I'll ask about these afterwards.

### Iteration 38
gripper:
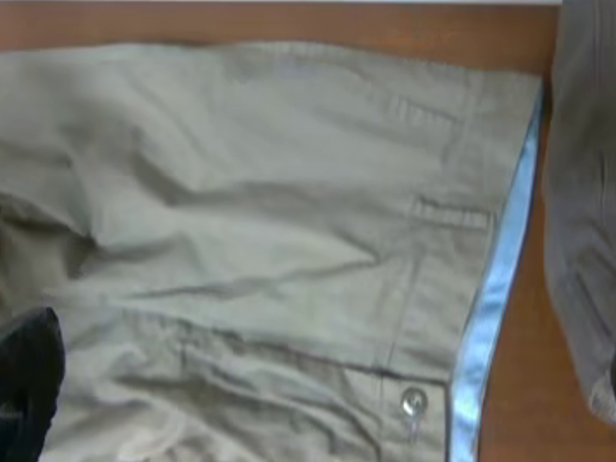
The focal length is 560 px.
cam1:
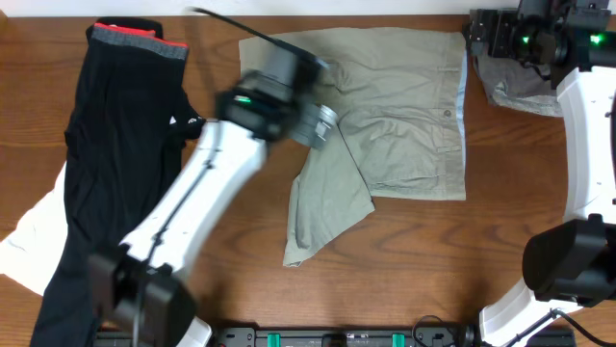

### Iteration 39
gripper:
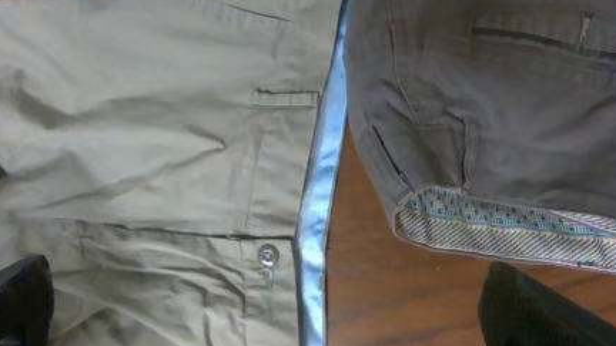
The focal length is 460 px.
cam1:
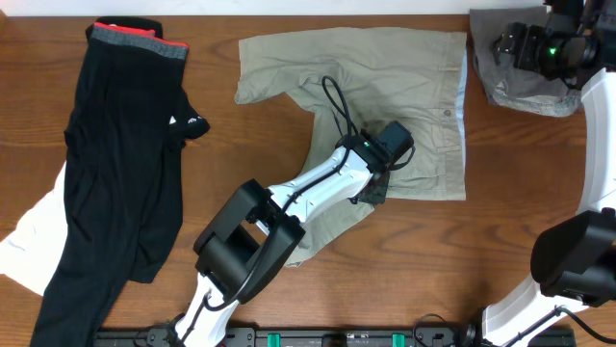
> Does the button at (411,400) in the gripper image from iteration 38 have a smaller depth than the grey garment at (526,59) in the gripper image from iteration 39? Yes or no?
No.
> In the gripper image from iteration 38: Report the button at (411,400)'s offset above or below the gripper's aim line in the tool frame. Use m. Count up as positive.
-0.206
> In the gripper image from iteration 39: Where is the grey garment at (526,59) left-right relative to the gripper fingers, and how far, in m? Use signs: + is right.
0.155
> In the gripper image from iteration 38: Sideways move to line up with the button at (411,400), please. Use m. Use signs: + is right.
0.043
